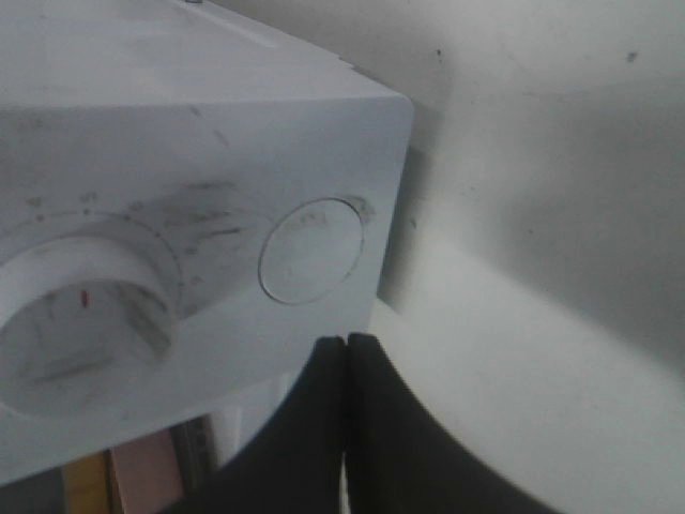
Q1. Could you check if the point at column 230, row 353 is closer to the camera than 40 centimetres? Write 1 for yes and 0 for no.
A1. 1

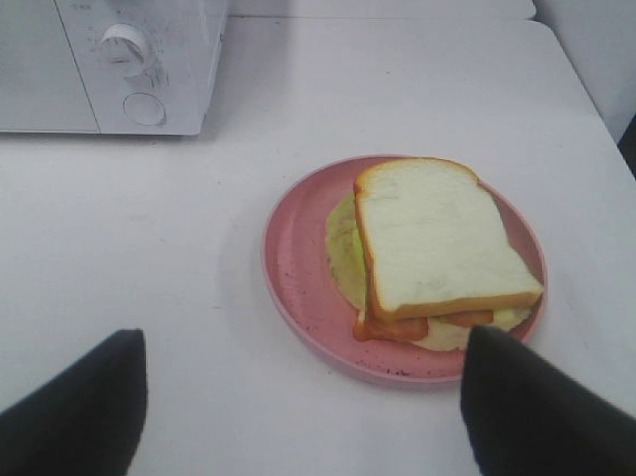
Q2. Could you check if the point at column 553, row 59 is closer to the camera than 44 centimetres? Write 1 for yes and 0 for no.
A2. 0

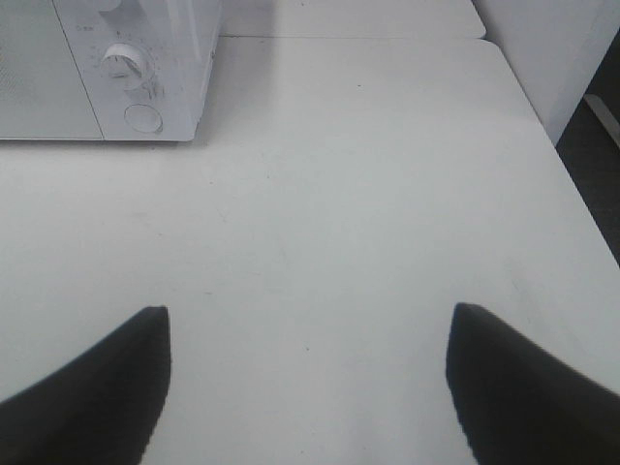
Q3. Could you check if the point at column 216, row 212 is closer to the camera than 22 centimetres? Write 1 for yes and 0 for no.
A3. 0

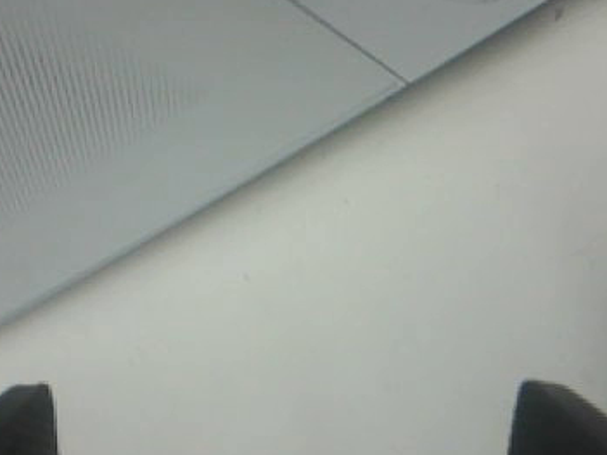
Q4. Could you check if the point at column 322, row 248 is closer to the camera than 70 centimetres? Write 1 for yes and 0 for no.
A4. 1

